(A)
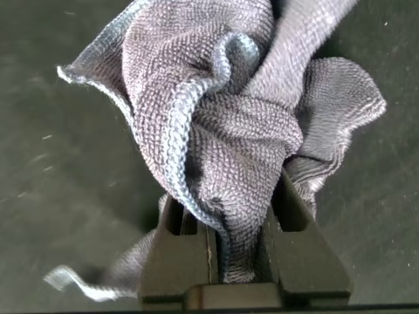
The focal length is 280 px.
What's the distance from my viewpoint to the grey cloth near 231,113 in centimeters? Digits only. 8
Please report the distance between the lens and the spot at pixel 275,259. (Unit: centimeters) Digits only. 7
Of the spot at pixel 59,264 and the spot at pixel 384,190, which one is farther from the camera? spot at pixel 59,264
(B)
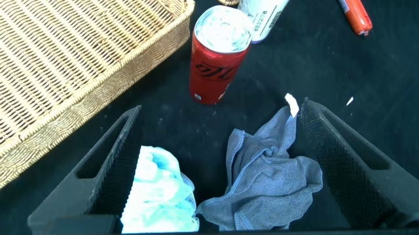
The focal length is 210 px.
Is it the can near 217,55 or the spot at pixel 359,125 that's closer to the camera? can near 217,55
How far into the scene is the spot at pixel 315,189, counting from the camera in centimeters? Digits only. 26
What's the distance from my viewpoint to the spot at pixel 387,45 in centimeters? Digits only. 40
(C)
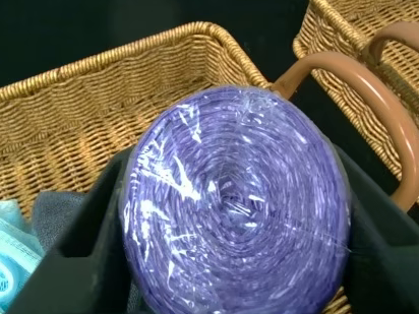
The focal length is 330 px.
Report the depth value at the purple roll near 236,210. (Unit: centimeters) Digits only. 8
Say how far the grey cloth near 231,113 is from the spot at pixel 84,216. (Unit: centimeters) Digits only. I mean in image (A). 11
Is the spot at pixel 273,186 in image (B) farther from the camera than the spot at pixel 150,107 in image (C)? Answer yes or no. No
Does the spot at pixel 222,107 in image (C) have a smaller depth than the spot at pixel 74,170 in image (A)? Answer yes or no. Yes
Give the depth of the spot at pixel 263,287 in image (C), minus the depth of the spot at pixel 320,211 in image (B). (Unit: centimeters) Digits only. -23
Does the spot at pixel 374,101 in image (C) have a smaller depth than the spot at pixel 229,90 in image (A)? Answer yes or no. No
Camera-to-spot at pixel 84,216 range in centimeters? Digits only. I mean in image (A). 15
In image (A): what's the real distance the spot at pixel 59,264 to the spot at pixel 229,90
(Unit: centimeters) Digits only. 15
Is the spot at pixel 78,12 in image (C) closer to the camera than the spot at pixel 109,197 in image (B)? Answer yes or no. No
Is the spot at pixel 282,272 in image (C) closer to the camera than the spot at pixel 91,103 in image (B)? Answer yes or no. Yes
